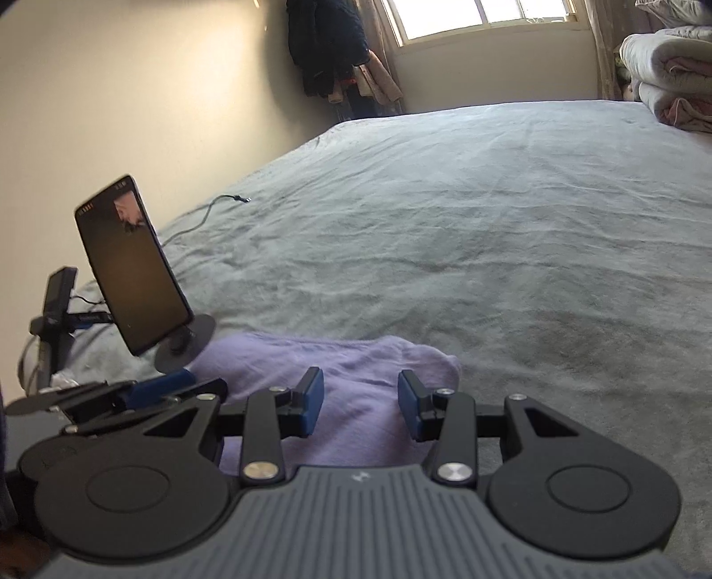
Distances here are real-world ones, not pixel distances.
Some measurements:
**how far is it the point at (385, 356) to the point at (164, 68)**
About 200.6 cm apart.

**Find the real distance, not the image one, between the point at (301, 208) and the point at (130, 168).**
Best guess: 133.2 cm.

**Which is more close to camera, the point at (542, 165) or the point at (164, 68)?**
It looks like the point at (542, 165) is nearer.

